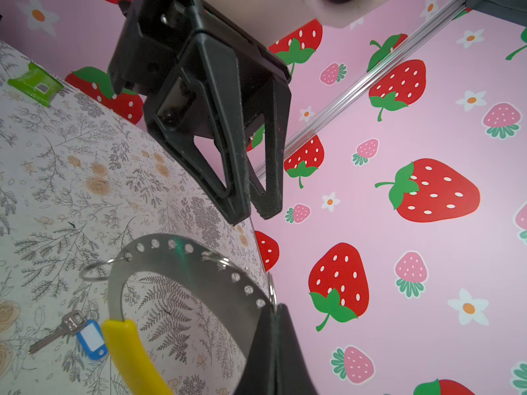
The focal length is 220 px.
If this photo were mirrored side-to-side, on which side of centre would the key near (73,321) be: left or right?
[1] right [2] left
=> 1
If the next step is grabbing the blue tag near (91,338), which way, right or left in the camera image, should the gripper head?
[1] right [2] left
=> 2
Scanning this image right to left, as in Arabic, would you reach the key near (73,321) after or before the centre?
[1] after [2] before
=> 1
